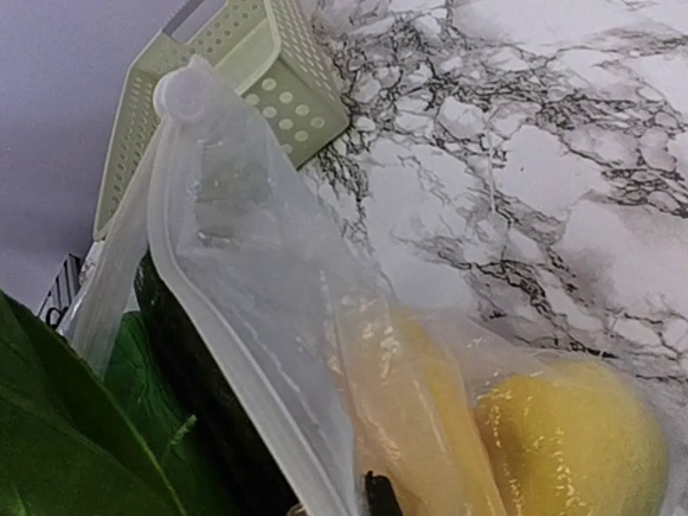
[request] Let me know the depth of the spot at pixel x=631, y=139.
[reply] 0.196 m.
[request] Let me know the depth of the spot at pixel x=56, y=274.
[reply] 0.661 m.
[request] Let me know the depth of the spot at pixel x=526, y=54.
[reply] 0.255 m.
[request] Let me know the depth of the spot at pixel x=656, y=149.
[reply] 0.187 m.
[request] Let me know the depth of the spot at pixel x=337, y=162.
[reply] 0.321 m.
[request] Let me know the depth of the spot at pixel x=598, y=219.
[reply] 0.195 m.
